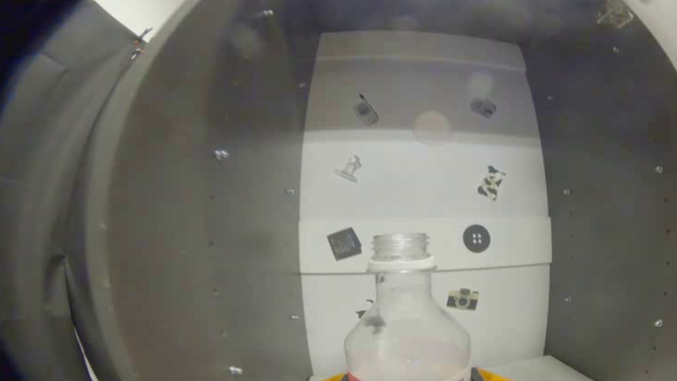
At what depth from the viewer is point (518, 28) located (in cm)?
37.7

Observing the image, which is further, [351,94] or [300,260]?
[351,94]

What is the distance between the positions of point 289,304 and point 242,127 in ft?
0.759

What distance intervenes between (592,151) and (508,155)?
13.8 centimetres

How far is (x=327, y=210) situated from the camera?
1.331 feet

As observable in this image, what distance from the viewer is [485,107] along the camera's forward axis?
410 mm

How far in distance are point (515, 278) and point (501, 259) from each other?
41 mm

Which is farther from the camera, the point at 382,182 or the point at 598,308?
the point at 382,182

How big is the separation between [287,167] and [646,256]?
1.370 feet

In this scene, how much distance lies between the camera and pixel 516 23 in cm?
36.1

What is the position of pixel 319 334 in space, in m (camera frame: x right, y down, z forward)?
(-0.037, 0.227, 0.370)

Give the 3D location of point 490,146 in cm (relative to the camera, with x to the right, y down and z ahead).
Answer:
(22.1, -8.1, 39.2)

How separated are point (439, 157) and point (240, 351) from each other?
0.364m

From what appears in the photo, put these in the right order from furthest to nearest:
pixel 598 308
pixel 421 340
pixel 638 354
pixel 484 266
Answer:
pixel 484 266
pixel 598 308
pixel 638 354
pixel 421 340

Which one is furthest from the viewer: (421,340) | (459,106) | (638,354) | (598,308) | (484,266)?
(459,106)

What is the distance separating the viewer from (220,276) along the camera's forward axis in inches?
7.38

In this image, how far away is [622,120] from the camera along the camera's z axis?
0.635 feet

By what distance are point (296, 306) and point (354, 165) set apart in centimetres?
23.1

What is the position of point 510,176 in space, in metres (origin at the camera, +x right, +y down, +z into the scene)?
(0.248, -0.029, 0.375)

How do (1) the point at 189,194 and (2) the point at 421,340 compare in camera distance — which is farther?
(1) the point at 189,194

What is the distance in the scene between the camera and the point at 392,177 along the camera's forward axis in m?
0.403

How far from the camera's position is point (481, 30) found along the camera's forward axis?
0.421m

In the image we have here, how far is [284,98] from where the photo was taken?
337 millimetres
